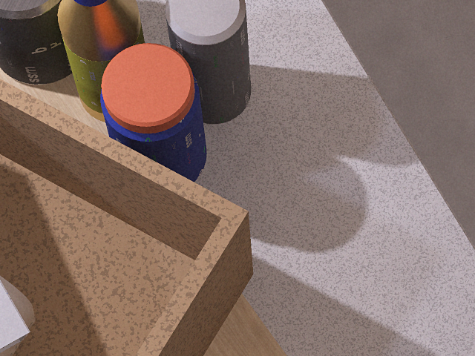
To fit around the jar near (156, 107), the fingers should spread 2.5 inches.
The estimated depth of the jar near (156, 107) from the camera is 42.9 inches.
The estimated distance from the jar near (156, 107) to the can near (214, 53) is 2.2 inches.
